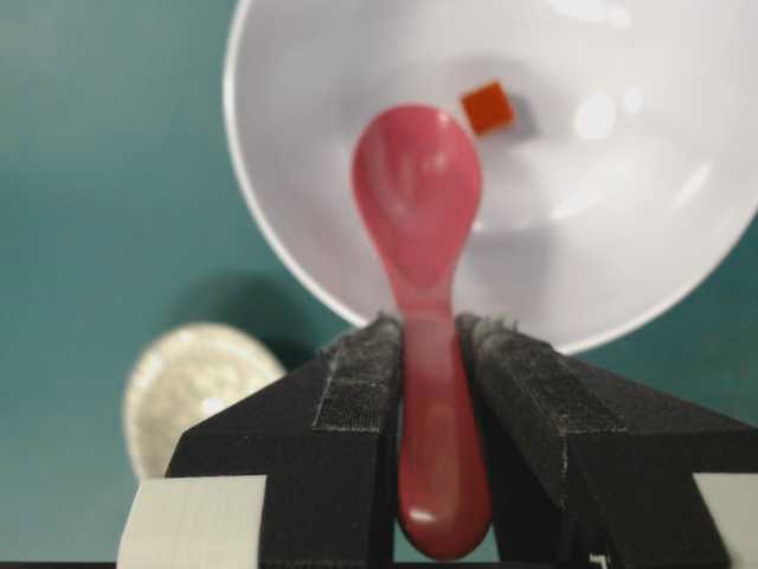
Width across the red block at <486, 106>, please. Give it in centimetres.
1.4 cm.
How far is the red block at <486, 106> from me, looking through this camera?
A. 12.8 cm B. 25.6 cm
B. 25.6 cm
